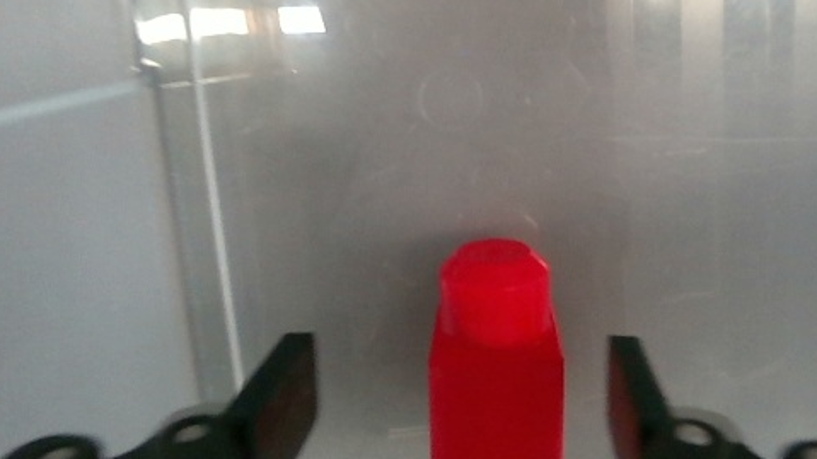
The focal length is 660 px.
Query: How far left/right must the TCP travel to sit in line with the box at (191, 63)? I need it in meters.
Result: Left by 0.071 meters
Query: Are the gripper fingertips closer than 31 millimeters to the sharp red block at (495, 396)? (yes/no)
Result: Yes
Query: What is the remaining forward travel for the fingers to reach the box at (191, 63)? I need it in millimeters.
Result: 16 millimeters
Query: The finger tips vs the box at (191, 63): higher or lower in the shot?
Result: Lower
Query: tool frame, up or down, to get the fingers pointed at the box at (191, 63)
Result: Up
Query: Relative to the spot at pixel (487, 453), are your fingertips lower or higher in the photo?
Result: Higher
